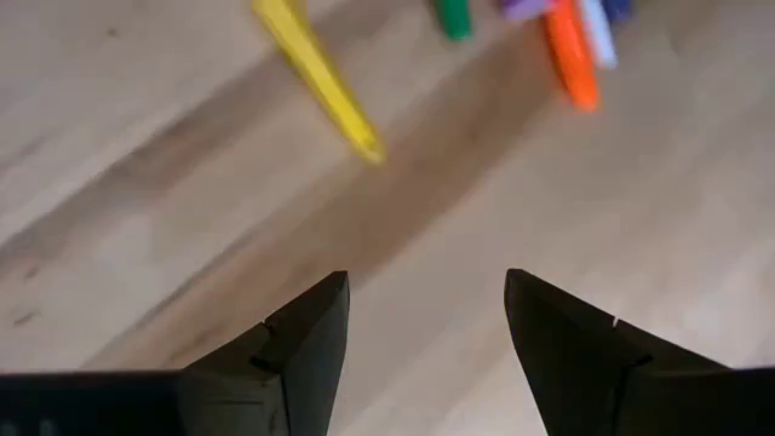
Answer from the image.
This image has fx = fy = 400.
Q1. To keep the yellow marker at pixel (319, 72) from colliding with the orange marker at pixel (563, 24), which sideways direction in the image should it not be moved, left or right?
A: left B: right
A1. B: right

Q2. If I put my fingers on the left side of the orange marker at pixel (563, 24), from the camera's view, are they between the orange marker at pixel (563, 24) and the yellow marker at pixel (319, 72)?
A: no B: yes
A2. B: yes

